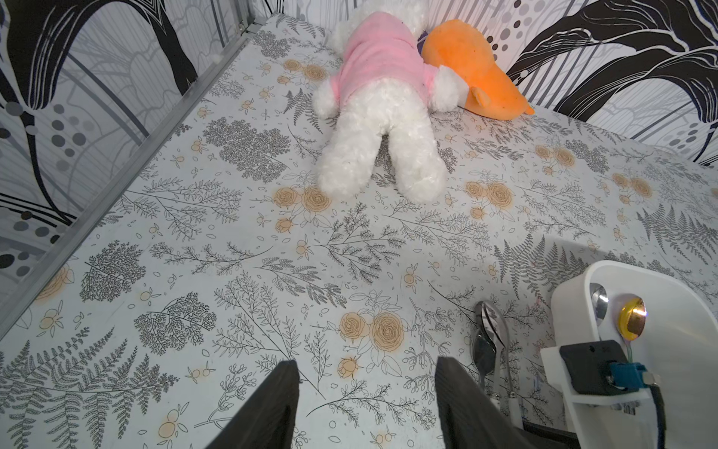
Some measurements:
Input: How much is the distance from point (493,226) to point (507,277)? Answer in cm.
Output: 6.9
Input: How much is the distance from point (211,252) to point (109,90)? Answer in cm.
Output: 24.4
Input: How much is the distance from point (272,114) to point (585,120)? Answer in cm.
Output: 59.2
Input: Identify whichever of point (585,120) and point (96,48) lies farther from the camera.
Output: point (585,120)
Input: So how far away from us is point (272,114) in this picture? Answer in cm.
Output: 38.5
